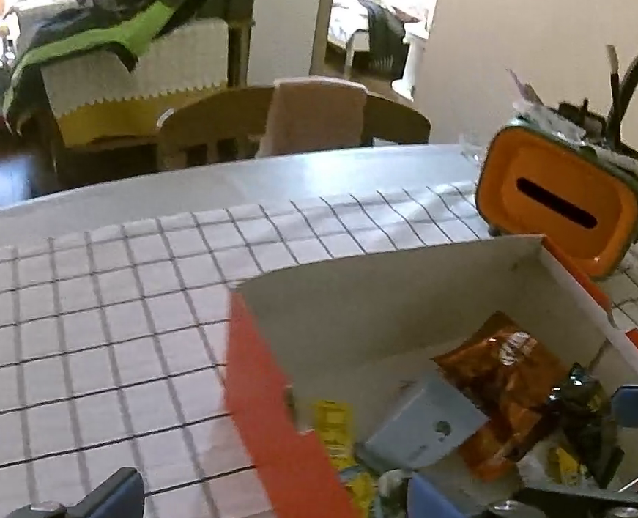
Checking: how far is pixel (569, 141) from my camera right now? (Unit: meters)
0.539 meters
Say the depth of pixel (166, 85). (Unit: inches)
74.0 inches
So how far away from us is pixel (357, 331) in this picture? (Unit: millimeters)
412 millimeters
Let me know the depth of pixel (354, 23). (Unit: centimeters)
335.8 centimeters
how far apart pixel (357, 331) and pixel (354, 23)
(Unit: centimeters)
335.9 centimeters
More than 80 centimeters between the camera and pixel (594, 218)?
no
